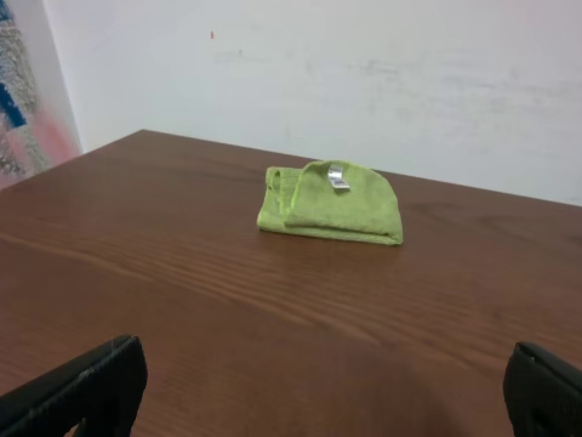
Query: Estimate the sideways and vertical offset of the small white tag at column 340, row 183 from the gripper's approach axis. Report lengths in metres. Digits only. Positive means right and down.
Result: (0.020, 0.105)
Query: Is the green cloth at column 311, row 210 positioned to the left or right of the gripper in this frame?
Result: left
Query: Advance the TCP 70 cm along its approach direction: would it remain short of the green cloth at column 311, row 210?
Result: no
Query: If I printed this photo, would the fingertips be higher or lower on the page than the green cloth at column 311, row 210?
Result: lower
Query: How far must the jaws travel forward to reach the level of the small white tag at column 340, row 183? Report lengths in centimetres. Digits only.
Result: 38.9
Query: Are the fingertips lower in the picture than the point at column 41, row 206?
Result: yes
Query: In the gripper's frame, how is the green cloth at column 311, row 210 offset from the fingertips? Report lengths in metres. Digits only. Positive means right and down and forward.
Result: (-0.015, 0.120, 0.342)
